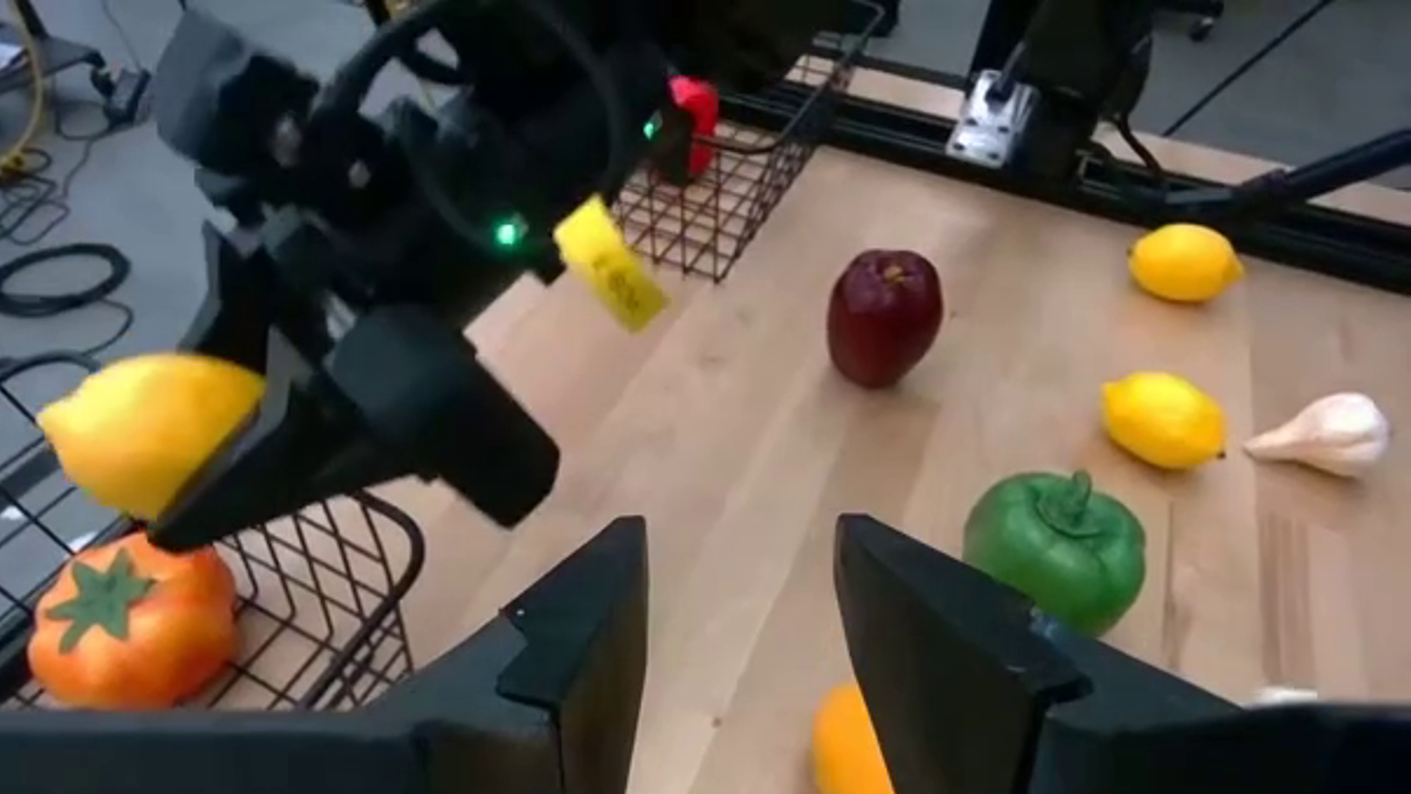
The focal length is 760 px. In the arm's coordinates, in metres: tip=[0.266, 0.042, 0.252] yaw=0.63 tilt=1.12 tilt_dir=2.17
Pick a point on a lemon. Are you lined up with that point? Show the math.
Lemon: pixel (148, 427)
Where the gripper would land if lowered vertically: below the image
Gap right in the image ~ -0.154 m
Gap up in the image ~ 0.088 m
Image right, in the arm's axes = (cos(yaw), sin(yaw)) = (cos(0.63), sin(0.63)) = (0.808, 0.589)
Image up, in the arm's axes = (-sin(yaw), cos(yaw)) = (-0.589, 0.808)
Move = gap right * image right + gap up * image up = -0.154 * (0.808, 0.589) + 0.088 * (-0.589, 0.808) = (-0.176, -0.020) m
Target = tip + move = (0.266, 0.042) + (-0.176, -0.020) = (0.090, 0.022) m
Length of the move = sqrt((-0.176)**2 + (-0.020)**2) = 0.177 m
Lined up (within 0.02 m)? 0.177 >= 0.02, so no
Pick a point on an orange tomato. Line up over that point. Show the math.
Orange tomato: pixel (120, 624)
Where the gripper would land if lowered vertically: below the image
Gap right in the image ~ -0.228 m
Gap up in the image ~ 0.100 m
Image right, in the arm's axes = (cos(yaw), sin(yaw)) = (cos(0.63), sin(0.63)) = (0.808, 0.589)
Image up, in the arm's axes = (-sin(yaw), cos(yaw)) = (-0.589, 0.808)
Move = gap right * image right + gap up * image up = -0.228 * (0.808, 0.589) + 0.100 * (-0.589, 0.808) = (-0.243, -0.053) m
Target = tip + move = (0.266, 0.042) + (-0.243, -0.053) = (0.023, -0.011) m
Length of the move = sqrt((-0.243)**2 + (-0.053)**2) = 0.249 m
Lined up before moving (within 0.02 m)? 0.249 >= 0.02, so no
